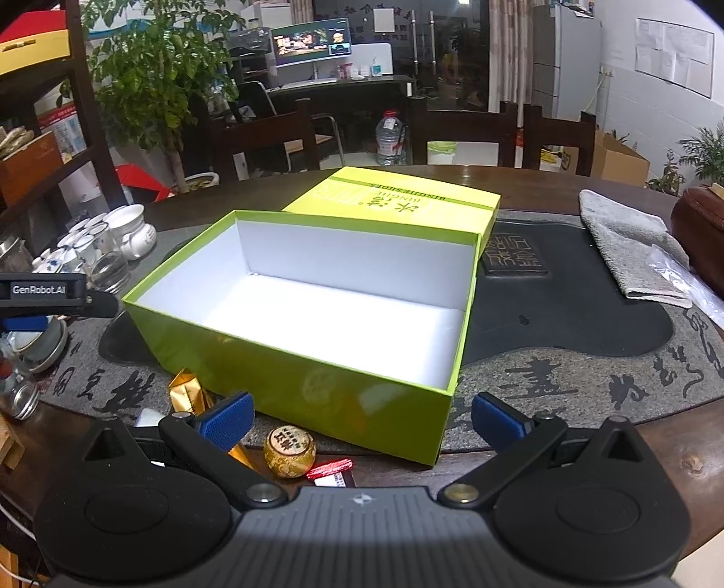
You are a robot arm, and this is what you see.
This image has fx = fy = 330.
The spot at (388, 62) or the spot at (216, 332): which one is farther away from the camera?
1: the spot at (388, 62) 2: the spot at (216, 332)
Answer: 1
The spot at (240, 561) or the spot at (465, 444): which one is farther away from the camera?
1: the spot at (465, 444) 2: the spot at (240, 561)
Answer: 1
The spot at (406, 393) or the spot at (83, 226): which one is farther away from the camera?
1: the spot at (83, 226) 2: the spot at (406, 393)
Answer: 1
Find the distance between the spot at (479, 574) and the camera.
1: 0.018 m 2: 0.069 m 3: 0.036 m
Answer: 3
